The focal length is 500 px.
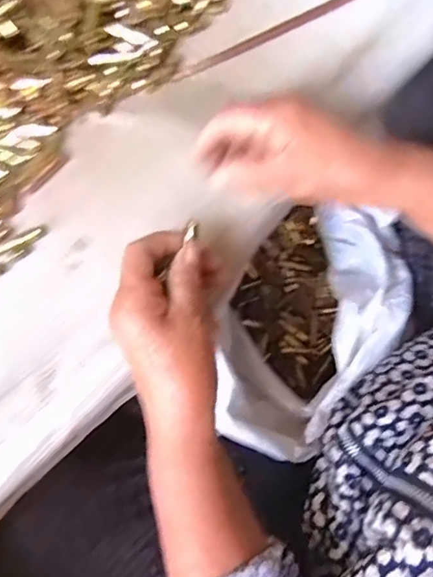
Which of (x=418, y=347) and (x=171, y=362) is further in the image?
(x=418, y=347)

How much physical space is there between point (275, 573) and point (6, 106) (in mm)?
389

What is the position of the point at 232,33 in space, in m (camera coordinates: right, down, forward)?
(0.014, -0.220, 0.425)

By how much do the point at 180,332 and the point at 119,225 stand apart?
0.439 ft

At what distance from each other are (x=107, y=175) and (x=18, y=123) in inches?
3.33

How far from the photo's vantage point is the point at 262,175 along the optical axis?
320mm

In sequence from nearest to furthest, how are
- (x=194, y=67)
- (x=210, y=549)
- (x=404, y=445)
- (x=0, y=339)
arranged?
(x=210, y=549) < (x=404, y=445) < (x=0, y=339) < (x=194, y=67)

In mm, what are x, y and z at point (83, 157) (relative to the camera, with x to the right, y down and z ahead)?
(-106, -105, 405)

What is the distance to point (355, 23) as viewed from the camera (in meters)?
0.419

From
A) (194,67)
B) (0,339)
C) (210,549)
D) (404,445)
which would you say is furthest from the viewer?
(194,67)

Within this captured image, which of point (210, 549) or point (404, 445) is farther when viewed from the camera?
point (404, 445)

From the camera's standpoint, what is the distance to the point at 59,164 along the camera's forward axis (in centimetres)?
40.6

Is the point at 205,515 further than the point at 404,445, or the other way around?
the point at 404,445

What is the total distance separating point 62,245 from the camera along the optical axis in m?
0.393

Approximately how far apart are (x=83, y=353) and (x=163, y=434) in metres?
0.108

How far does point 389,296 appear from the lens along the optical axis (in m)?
0.444

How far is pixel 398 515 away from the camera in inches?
9.54

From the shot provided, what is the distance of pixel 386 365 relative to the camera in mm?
416

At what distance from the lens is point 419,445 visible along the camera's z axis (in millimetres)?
270

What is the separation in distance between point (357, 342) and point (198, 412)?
0.202 metres

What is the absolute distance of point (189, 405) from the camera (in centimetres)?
30.0

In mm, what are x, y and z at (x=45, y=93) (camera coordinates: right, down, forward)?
(-137, -156, 405)

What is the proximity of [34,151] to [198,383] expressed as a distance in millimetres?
242
